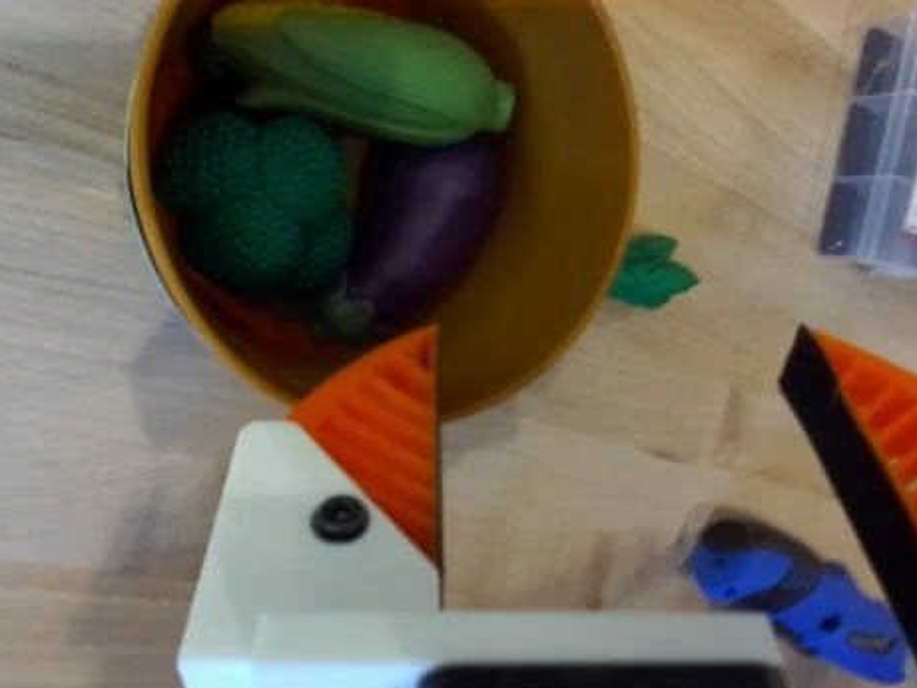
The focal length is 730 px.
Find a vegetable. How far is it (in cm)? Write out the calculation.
Position in the image: (431, 186)
Opposite edges: (367, 220), (475, 255)
Span in pixels = √((475 − 367)² + (255 − 220)²) = 114 px
Actual span ≈ 3.9 cm
Depth = focal length × actual span / span in pixels = 730 × 3.9 / 114 = 25.0 cm
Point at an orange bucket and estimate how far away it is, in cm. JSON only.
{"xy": [519, 306], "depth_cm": 23.9}
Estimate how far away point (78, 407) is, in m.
0.247
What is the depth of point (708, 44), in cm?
34.9
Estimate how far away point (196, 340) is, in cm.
26.1
